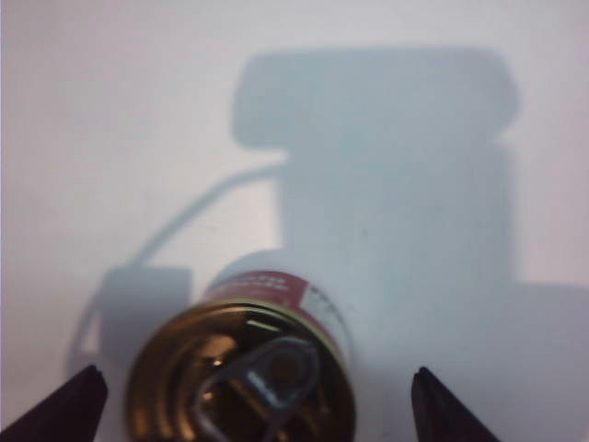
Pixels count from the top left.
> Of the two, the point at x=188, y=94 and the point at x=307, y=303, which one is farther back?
Looks like the point at x=188, y=94.
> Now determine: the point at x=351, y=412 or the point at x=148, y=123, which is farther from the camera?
Farther: the point at x=148, y=123
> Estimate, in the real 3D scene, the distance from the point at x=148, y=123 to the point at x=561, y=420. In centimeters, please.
I get 15.8 centimeters.
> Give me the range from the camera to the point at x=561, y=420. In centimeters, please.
12.8 centimeters, roughly.
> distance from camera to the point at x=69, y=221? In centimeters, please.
Looks like 13.8 centimeters.
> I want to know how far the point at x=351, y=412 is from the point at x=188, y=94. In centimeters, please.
I get 10.2 centimeters.
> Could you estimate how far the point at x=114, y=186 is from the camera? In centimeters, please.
I'd say 13.5 centimeters.
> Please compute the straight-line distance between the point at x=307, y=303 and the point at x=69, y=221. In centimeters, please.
It comes to 8.5 centimeters.
